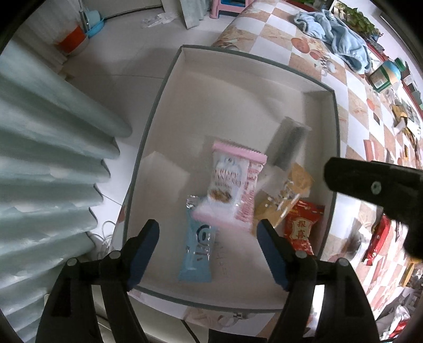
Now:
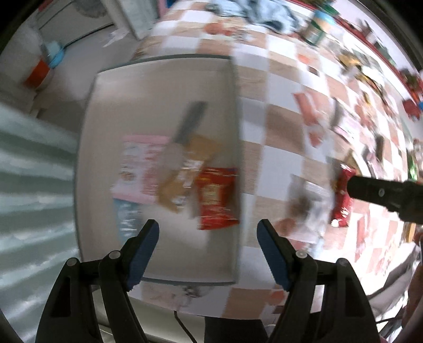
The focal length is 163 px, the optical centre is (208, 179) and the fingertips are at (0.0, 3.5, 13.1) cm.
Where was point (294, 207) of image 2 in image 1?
[345, 245]
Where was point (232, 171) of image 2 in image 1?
[320, 208]
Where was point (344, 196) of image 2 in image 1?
[378, 240]
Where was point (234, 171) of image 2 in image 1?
[322, 208]
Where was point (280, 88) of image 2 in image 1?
[355, 131]
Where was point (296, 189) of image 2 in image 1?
[351, 230]
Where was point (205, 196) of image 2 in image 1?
[296, 230]
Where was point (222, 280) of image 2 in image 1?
[271, 308]
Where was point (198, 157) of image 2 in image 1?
[296, 189]
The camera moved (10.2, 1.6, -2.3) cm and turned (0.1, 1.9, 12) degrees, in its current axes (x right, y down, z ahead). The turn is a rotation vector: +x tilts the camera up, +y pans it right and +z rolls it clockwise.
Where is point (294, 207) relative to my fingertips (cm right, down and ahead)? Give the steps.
Match in image 1: (345, 245)
Lens distortion: too large to triangulate
Depth by eye ≈ 19.1 cm
Right of the camera ≈ 11.3 cm
Down from the camera ≈ 3.7 cm
Offset = (right, down, depth) − fingertips = (11.3, 3.7, 19.1) − (0.0, 3.5, 13.1) = (11.3, 0.2, 6.0) cm
If I closed now, would that point be between the fingertips? no
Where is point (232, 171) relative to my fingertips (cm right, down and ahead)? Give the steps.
Match in image 1: (320, 208)
Lens distortion: too large to triangulate
Depth by eye ≈ 18.5 cm
Right of the camera = (x − centre x) × depth / focal length = (232 − 208) × 18.5 / 163 = 2.7 cm
Down from the camera = (y − centre y) × depth / focal length = (171 − 179) × 18.5 / 163 = -0.9 cm
Offset = (right, down, depth) − fingertips = (2.7, -0.9, 18.5) − (0.0, 3.5, 13.1) = (2.7, -4.4, 5.4) cm
If I closed now, would that point be between the fingertips? no
